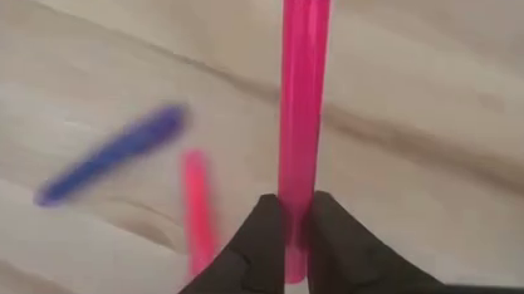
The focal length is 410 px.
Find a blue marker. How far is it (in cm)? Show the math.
Position in the image: (157, 128)
Endpoints: (36, 196), (185, 113)
Apparent size = √((185 − 36)² + (196 − 113)²) = 171 px
Physical size ≈ 9.1 cm
Depth = focal length × physical size ÷ apparent size = 410 × 9.1 ÷ 171 = 21.8 cm
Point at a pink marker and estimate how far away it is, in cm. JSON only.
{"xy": [299, 49], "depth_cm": 8.5}
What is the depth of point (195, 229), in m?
0.201
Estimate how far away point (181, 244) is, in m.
0.204
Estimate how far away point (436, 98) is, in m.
0.188
